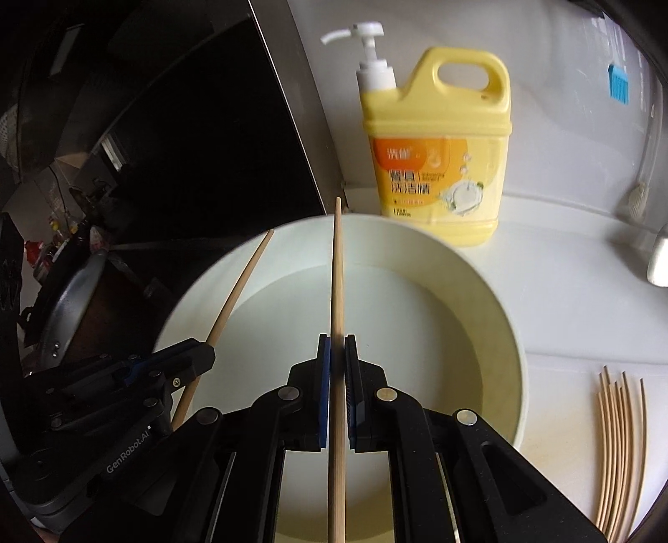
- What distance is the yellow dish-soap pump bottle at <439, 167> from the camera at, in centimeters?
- 19.9 cm
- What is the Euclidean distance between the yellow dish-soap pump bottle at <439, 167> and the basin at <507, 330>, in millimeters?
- 149 mm
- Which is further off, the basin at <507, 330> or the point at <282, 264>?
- The point at <282, 264>
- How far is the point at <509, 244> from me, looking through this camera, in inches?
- 10.3 in
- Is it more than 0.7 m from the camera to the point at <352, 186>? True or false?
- False
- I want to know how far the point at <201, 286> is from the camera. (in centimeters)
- 23.1 cm
